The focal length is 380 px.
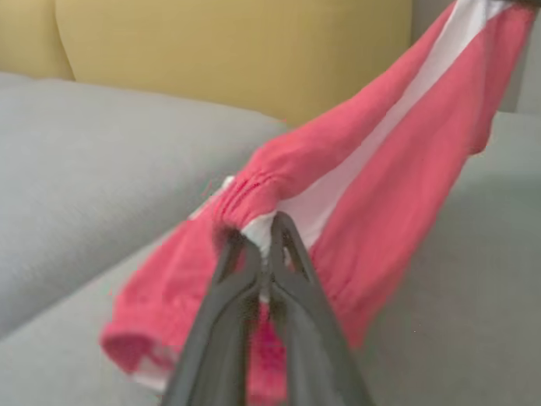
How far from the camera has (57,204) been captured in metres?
0.451

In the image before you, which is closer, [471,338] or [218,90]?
[471,338]

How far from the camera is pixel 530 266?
0.246 metres

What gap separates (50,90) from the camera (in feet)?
3.295

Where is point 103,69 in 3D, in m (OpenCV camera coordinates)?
(-0.527, -0.423, 1.173)

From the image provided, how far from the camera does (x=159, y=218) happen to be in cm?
47.5

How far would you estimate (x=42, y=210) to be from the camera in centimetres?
44.2

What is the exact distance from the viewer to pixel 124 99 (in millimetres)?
845

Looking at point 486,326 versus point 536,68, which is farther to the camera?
point 536,68

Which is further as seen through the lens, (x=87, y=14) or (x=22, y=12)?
(x=22, y=12)

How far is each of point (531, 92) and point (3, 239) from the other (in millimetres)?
1132

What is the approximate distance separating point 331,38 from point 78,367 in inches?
23.56

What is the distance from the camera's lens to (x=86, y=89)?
3.235 feet

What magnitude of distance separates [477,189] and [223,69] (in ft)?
2.011

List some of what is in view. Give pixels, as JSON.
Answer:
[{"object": "garment", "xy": [355, 192]}]

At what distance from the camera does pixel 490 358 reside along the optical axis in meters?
0.192

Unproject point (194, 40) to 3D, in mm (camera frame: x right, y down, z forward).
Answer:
(-169, -361, 828)

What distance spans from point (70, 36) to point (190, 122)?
902 mm
